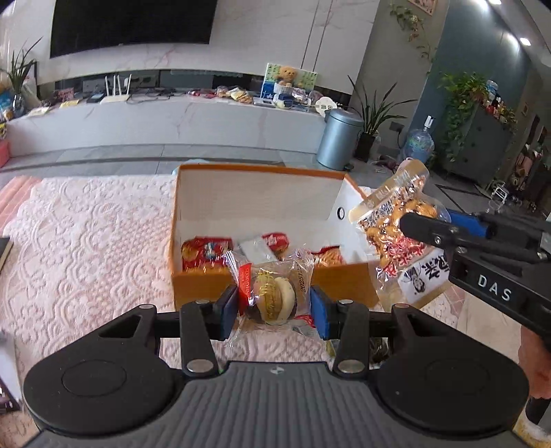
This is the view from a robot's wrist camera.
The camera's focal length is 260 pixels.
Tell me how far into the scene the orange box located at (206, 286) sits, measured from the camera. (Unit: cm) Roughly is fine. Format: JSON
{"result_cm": 23}

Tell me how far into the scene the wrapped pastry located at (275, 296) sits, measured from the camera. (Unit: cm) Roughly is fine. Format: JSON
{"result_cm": 14}

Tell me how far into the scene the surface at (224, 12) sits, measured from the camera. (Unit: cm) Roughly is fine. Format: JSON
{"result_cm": 123}

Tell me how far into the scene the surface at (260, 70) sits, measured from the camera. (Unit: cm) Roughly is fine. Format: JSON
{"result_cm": 160}

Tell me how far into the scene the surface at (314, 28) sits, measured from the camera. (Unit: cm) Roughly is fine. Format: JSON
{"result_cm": 144}

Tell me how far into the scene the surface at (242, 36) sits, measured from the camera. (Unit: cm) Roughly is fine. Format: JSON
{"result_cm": 138}

